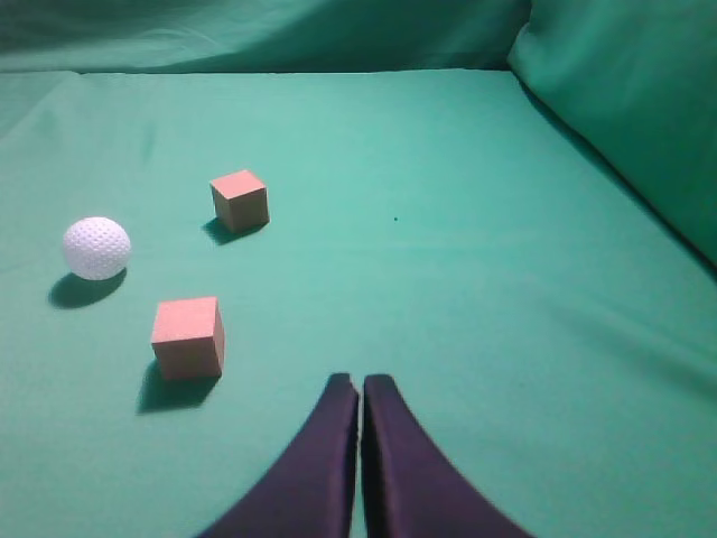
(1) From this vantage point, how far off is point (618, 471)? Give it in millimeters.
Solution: 249 mm.
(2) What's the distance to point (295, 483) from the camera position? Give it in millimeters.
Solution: 74 mm.
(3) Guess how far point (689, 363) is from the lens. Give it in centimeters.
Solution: 29.8 cm.
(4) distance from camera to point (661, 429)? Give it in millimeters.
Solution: 266 mm.
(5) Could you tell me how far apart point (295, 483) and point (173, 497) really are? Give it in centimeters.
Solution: 19.9 cm.
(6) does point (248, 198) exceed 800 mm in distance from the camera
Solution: No.
